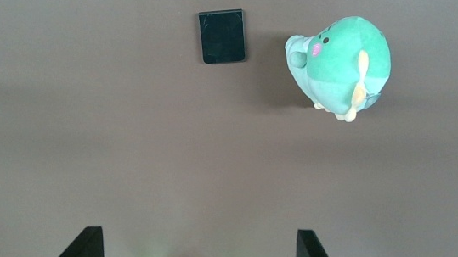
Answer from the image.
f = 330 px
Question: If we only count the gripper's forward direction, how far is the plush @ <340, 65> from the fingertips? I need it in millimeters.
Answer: 234 mm in the pointing direction.

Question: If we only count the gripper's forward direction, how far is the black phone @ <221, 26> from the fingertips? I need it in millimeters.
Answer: 404 mm in the pointing direction.

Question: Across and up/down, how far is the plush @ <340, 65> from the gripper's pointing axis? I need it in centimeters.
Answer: Shift 14.9 cm right and 9.4 cm up.

